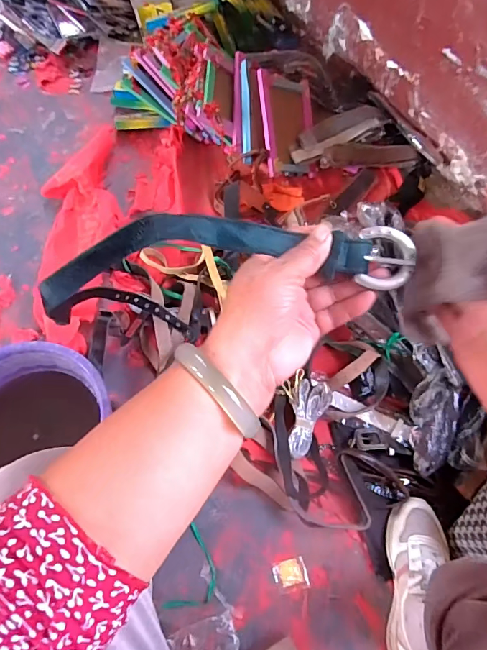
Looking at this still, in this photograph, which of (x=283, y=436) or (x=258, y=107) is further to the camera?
(x=258, y=107)

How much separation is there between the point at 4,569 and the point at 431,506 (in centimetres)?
71.8

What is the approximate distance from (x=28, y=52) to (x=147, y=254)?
792 mm

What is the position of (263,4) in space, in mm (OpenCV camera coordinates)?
(56, -912, 1209)

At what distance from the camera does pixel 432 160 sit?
1030mm

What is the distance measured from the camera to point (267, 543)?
2.372 feet

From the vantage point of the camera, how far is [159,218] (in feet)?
1.060

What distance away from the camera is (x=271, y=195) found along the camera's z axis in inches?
39.71

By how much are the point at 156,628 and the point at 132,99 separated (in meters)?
1.156

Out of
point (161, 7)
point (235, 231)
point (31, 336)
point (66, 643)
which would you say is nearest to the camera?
point (66, 643)

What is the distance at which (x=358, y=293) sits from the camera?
0.305 meters

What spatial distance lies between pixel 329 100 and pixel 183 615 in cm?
114.5

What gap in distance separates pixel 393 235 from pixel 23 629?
31.4 cm

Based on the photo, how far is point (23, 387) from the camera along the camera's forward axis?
81.4 centimetres

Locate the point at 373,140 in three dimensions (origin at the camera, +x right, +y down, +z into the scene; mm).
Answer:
(326, -460, 1060)

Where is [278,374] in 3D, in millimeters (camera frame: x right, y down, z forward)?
(23, 32, 277)

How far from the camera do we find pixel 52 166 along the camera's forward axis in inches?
42.31

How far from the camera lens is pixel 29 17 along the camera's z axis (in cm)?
116.6

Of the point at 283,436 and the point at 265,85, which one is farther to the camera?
the point at 265,85

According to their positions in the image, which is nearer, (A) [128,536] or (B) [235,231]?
(A) [128,536]

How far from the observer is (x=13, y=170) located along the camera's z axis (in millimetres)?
1053

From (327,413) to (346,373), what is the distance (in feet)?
0.278

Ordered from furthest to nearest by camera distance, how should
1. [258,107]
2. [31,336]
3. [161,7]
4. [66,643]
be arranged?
[161,7] > [258,107] > [31,336] > [66,643]
